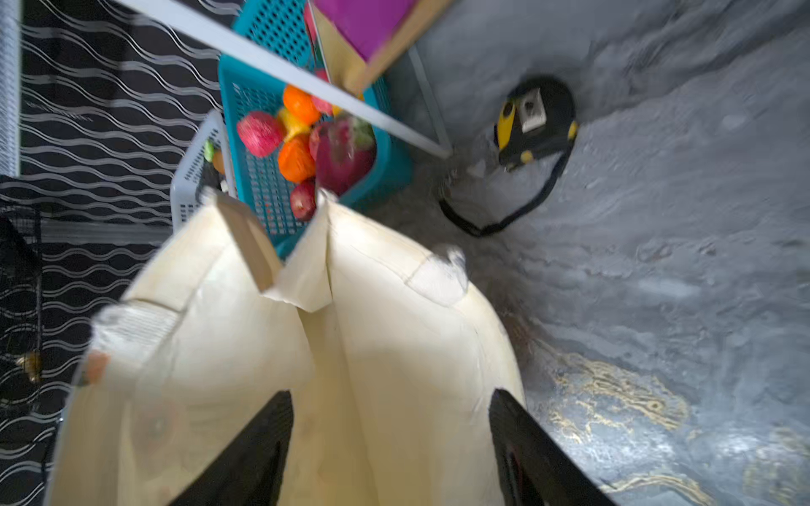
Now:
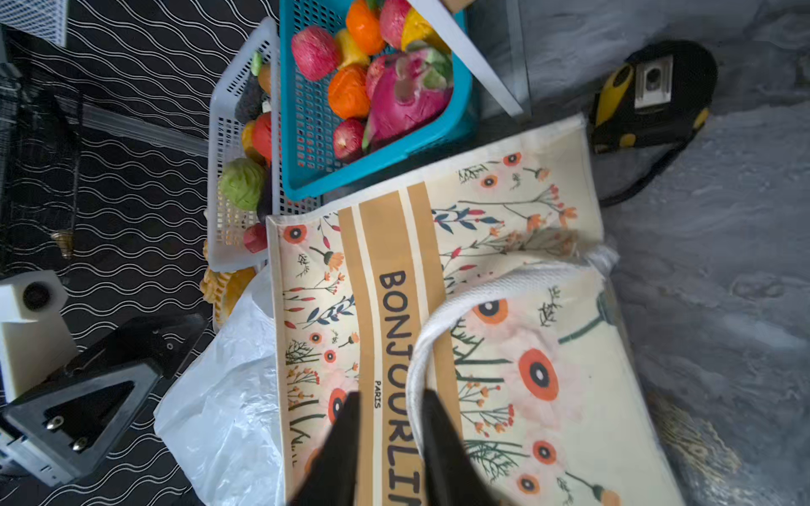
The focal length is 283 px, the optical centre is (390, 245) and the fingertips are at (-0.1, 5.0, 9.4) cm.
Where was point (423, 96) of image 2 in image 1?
[357, 154]
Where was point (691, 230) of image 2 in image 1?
[594, 216]
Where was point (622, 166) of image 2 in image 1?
[531, 176]
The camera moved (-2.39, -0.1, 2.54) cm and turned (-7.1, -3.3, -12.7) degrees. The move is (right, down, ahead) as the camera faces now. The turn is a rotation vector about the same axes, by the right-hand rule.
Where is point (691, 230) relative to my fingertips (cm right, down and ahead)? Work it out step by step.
In image 1: (594, 216)
Lens distortion: small
With the camera's turn undone = (594, 216) rotated by (7.1, 3.3, 12.7) degrees = (628, 229)
Shift in x = 628 - 691 = -63 px
Pixels from centre = 628 - 390 = 238 px
Depth = (focal length * move right - pixels from centre * move ahead) / shift = (283 * (-2.39) - 238 * 2.54) / (-63) = (-676.37 - 604.52) / (-63) = -1280.89 / (-63) = 20.3 cm
Right of the camera = (x - centre x) * depth / focal length = (691 - 390) * 20.3 / 283 = 21.6 cm
Down from the camera = (y - centre y) * depth / focal length = (230 - 245) * 20.3 / 283 = -1.1 cm
From the fingertips = (right, down, depth) - fingertips = (21.6, -1.1, 20.3) - (-0.1, 5.0, 9.4) = (21.7, -6.1, 10.9) cm
If I closed now, would that point be between the fingertips? no
